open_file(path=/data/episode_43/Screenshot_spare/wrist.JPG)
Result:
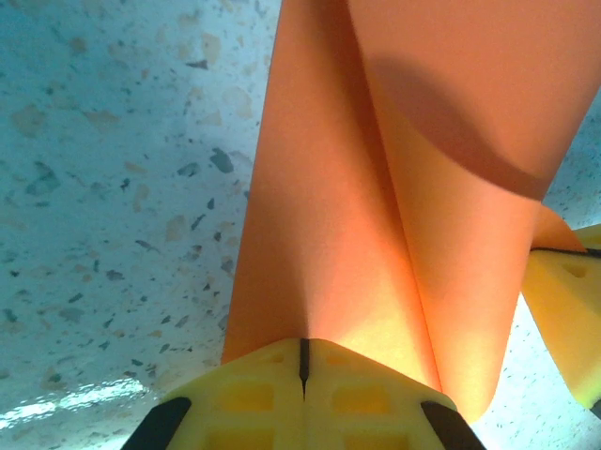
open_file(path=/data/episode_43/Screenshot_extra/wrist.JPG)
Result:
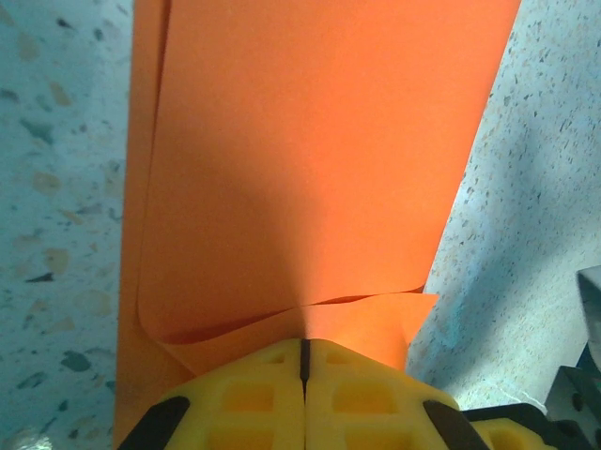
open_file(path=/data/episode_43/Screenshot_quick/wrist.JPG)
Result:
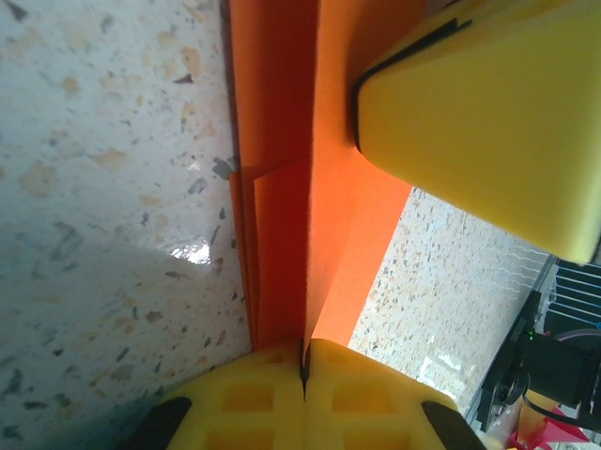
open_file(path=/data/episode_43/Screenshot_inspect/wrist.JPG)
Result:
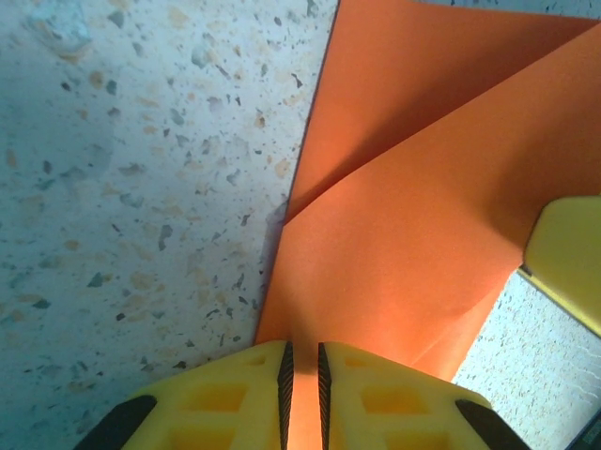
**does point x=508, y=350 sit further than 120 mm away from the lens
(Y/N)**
Y

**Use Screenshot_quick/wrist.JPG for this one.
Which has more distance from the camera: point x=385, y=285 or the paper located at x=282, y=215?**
Point x=385, y=285 is more distant.

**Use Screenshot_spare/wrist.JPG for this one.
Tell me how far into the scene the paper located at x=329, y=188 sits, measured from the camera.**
Close to 76 mm.

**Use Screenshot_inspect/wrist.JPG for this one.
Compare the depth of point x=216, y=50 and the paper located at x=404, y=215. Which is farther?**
It would be the paper located at x=404, y=215.

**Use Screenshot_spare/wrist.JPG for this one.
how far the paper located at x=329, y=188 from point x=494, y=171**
Straight line: 47 mm.

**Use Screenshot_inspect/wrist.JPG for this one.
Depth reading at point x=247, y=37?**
I'd say 71 mm.

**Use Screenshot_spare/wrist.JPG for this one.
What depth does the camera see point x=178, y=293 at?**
It's 72 mm away.

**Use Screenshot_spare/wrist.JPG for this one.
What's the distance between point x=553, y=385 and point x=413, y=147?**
About 194 mm apart.

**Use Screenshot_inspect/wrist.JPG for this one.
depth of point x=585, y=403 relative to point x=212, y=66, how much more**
Roughly 269 mm.

